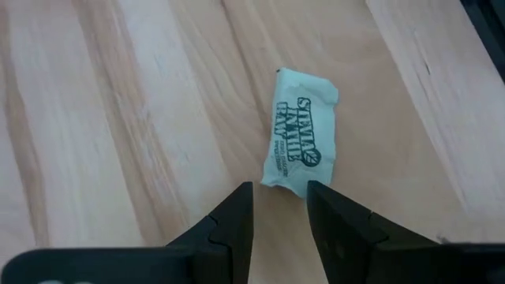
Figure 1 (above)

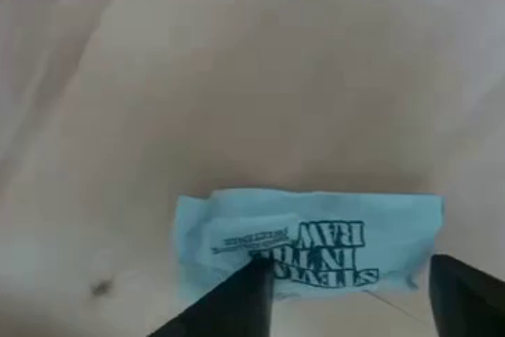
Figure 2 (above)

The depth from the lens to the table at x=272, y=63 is 3.4 in.
